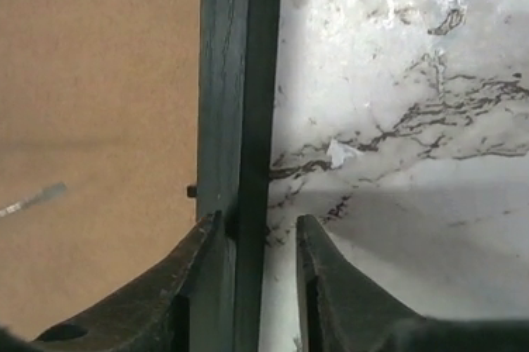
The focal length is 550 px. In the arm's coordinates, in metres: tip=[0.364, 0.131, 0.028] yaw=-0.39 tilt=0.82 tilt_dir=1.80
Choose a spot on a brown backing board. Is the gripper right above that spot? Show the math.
Brown backing board: at (16, 30)
Going straight down, the gripper lands at: (289, 210)
Offset right in the image ≈ -0.102 m
Offset up in the image ≈ 0.052 m
Image right, in the arm's axes = (cos(yaw), sin(yaw)) = (cos(-0.39), sin(-0.39)) = (0.925, -0.380)
Image up, in the arm's axes = (-sin(yaw), cos(yaw)) = (0.380, 0.925)
Move = offset right * image right + offset up * image up = -0.102 * (0.925, -0.380) + 0.052 * (0.380, 0.925) = (-0.075, 0.087) m
Goal = tip + move = (0.364, 0.131) + (-0.075, 0.087) = (0.289, 0.218) m
Distance to move = sqrt((-0.075)^2 + 0.087^2) = 0.115 m
Lined up (within 0.02 m)? 0.115 >= 0.02, so no
